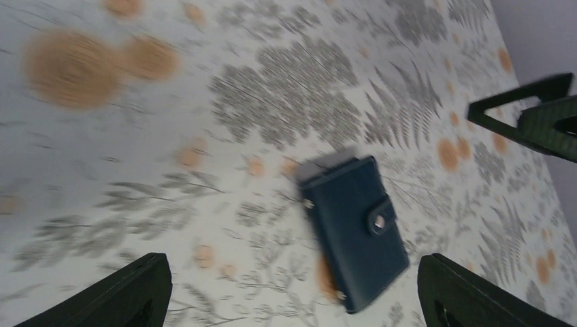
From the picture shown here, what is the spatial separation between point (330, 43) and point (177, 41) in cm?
14.3

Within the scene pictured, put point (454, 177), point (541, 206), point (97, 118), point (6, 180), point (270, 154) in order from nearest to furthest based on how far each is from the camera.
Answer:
point (6, 180) < point (97, 118) < point (270, 154) < point (454, 177) < point (541, 206)

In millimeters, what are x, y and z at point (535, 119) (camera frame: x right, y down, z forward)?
(139, -24, 164)

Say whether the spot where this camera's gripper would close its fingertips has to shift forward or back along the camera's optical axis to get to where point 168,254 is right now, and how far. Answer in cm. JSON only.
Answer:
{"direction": "forward", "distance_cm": 7.6}

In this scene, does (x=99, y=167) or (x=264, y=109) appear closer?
(x=99, y=167)

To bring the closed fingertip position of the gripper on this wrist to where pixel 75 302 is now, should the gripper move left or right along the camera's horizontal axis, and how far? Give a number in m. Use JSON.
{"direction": "left", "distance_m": 0.049}

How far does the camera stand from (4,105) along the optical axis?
0.145 metres

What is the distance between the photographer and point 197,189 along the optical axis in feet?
0.615

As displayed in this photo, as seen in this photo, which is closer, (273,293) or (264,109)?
(273,293)

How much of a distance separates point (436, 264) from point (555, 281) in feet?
1.718

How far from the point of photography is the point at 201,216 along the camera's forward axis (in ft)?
0.608

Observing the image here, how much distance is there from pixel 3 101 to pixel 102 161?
0.170ft

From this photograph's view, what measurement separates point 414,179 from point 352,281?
0.140 meters

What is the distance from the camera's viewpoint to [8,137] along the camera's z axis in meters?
0.144

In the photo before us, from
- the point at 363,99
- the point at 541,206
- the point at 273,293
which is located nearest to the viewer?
the point at 273,293

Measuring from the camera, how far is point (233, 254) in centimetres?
19.2

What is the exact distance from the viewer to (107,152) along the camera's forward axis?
0.165m

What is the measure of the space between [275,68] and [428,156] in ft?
0.660

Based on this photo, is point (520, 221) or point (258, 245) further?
point (520, 221)

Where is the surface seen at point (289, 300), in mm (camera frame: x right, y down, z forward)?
(0, 97, 206)

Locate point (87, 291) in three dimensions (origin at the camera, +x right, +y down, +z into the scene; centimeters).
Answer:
(-4.8, 3.0, 6.9)

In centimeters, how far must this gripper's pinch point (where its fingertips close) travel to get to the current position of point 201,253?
10.5

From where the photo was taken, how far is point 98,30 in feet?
0.573

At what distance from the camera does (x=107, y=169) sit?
6.43 inches

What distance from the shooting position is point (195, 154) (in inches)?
7.52

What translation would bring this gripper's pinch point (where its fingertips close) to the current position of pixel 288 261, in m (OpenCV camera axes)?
(-0.003, 0.036, 0.116)

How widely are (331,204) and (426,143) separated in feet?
0.570
